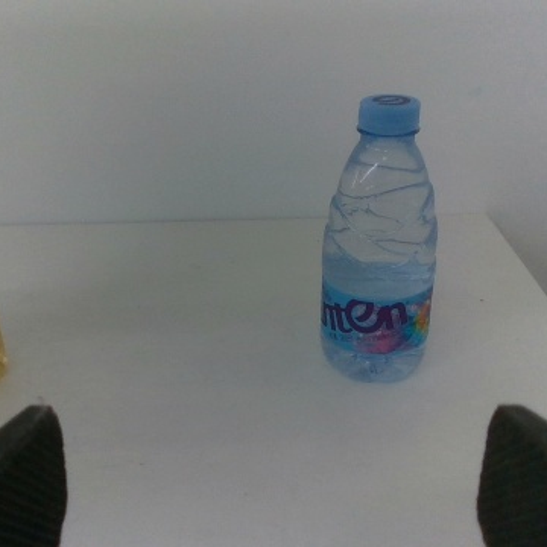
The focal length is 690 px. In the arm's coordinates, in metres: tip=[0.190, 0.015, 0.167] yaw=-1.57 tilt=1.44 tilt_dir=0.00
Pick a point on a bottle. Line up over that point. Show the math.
Bottle: pixel (380, 228)
Going straight down, the gripper lands: below the image
Error right in the image ≈ 0.068 m
Error up in the image ≈ 0.245 m
Image right, in the arm's axes = (cos(yaw), sin(yaw)) = (cos(-1.57), sin(-1.57)) = (0.001, -1.000)
Image up, in the arm's axes = (-sin(yaw), cos(yaw)) = (1.000, 0.001)
Move = error right × image right + error up × image up = 0.068 × (0.001, -1.000) + 0.245 × (1.000, 0.001) = (0.245, -0.068) m
Target = tip + move = (0.190, 0.015) + (0.245, -0.068) = (0.435, -0.053) m
Length of the move = √(0.245² + (-0.068)²) = 0.254 m
Lined up before the move (within 0.02 m)? 0.254 ≥ 0.02, so no
